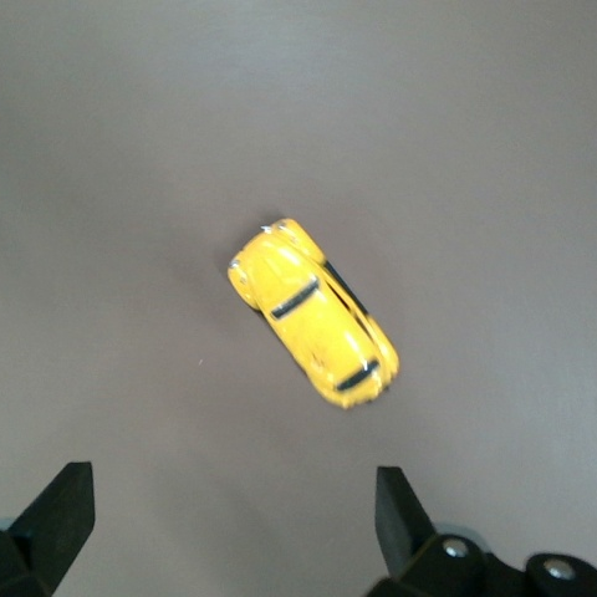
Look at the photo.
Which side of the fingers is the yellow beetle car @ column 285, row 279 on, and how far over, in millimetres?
Right by 19 mm.
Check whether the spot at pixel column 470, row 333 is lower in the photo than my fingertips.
No.
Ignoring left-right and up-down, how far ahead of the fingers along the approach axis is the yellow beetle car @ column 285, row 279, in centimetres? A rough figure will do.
About 8 cm.
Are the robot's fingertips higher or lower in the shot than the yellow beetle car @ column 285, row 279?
Lower.
